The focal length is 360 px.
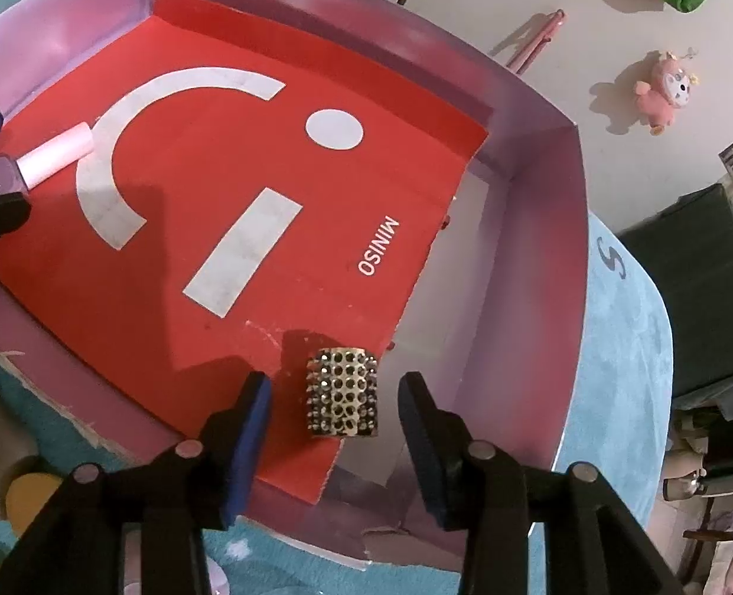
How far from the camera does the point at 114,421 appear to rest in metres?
0.09

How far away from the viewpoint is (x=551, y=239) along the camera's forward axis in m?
0.15

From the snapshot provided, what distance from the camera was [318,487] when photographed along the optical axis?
0.396ft

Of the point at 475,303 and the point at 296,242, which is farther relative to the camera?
the point at 475,303

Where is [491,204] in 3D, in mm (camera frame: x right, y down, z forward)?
(79, -57, 213)

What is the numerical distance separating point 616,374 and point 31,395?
13.21 inches

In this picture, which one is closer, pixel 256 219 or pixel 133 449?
pixel 133 449

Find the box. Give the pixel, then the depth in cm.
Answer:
(539,246), 16.0 cm

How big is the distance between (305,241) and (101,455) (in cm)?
12.6

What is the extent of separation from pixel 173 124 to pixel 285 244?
0.09 m

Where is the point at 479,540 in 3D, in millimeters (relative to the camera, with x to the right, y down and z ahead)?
(22, 44, 53)

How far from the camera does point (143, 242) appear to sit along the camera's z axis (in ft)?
0.43

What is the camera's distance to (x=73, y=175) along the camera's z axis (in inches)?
4.98

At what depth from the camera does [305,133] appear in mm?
180

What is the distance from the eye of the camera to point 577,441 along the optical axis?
0.18 metres

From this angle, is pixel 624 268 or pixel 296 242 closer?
pixel 296 242

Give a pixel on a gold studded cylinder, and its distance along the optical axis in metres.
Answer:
(344, 391), 0.117 metres

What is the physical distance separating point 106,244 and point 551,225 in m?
0.20

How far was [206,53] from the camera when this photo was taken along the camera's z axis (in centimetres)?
17.7
